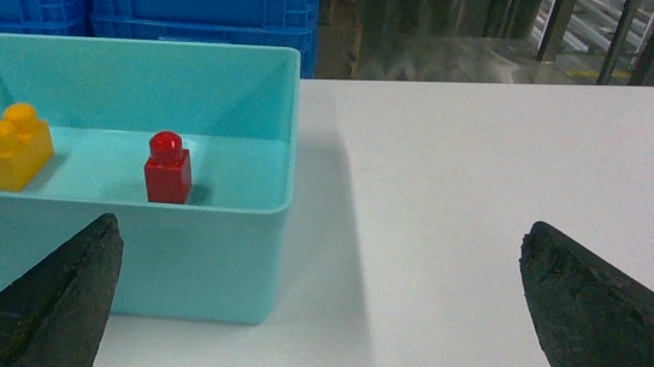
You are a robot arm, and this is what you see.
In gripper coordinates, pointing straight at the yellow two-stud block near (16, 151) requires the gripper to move down.
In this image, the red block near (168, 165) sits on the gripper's left.
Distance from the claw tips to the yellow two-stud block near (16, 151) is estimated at 37.1 centimetres.
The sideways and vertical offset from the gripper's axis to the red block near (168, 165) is 10.0 centimetres left and 14.9 centimetres down.
